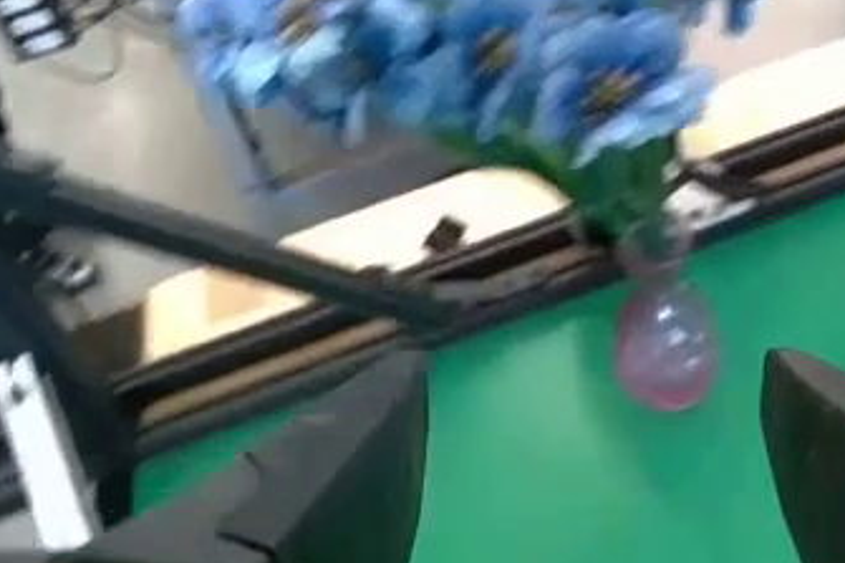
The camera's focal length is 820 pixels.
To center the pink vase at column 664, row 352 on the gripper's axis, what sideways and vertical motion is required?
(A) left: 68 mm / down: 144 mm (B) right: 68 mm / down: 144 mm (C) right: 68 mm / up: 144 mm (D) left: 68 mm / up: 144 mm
B
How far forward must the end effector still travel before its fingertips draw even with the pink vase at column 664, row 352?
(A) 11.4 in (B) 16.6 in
A
